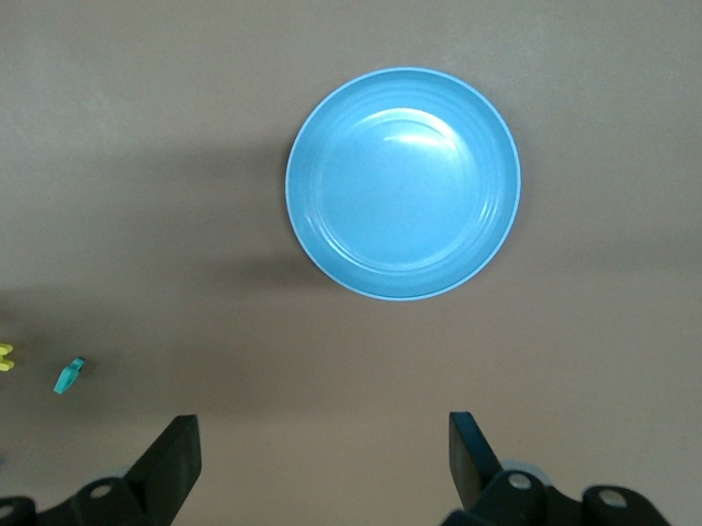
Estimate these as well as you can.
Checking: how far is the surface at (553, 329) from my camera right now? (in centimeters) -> roughly 41.7cm
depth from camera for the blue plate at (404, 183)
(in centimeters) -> roughly 37.5cm
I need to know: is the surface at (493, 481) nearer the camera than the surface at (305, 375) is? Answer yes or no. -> yes
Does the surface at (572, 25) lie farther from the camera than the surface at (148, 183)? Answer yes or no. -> no
